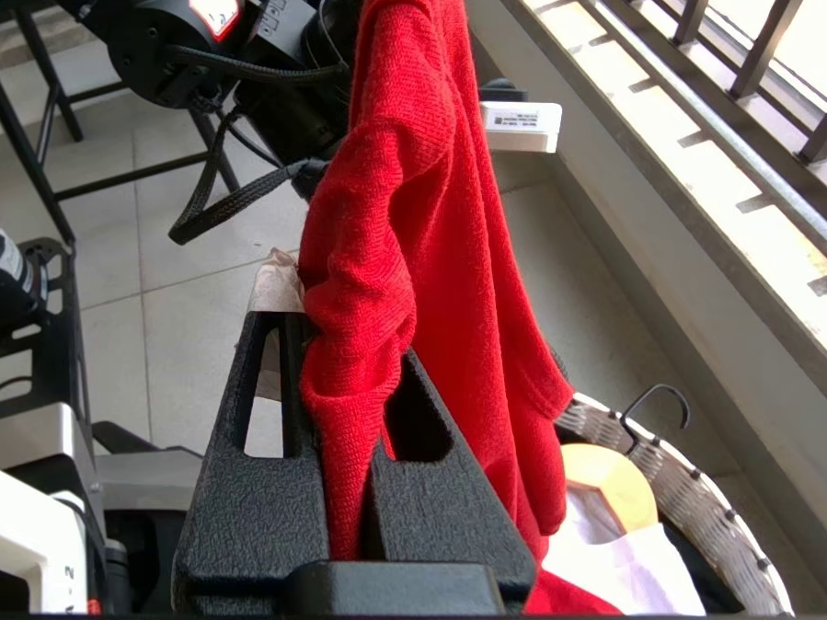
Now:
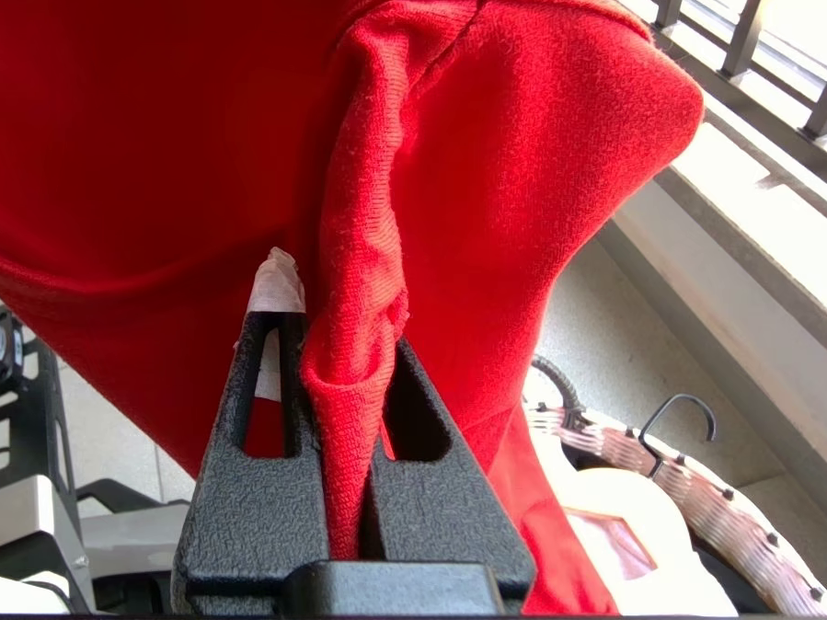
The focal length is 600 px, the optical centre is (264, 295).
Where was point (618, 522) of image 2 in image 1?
[594, 492]
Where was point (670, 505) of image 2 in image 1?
[642, 482]
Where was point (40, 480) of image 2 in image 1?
[63, 407]
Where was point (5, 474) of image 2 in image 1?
[25, 400]
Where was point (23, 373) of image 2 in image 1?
[47, 308]
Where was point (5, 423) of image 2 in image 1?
[27, 353]
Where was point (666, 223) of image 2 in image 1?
[660, 232]
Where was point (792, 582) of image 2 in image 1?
[742, 555]
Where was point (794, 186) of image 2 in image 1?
[783, 208]
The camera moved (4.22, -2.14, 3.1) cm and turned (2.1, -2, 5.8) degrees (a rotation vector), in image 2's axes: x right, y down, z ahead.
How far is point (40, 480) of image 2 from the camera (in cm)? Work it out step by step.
In image 1: (63, 407)
Lens distortion: small
Without the rotation = (63, 407) rotated by (-2.1, 2, -5.8) degrees = (98, 447)
Shift in x = 98 - 40 = 58 px
Pixels from centre = 98 - 264 = -166 px
Depth = (focal length * move right - pixels from centre * move ahead) / shift = (600 * 4.22 - (-166) * 3.1) / 58 = (2532 - (-514.6)) / 58 = 3046.6 / 58 = 52.5 cm
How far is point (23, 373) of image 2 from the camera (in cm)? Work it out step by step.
In image 1: (47, 308)
Lens distortion: small
Without the rotation = (47, 308) rotated by (-2.1, 2, -5.8) degrees = (73, 350)
Shift in x = 73 - 23 = 50 px
Pixels from centre = 73 - 264 = -191 px
Depth = (focal length * move right - pixels from centre * move ahead) / shift = (600 * 4.22 - (-191) * 3.1) / 50 = (2532 - (-592.1)) / 50 = 3124.1 / 50 = 62.5 cm
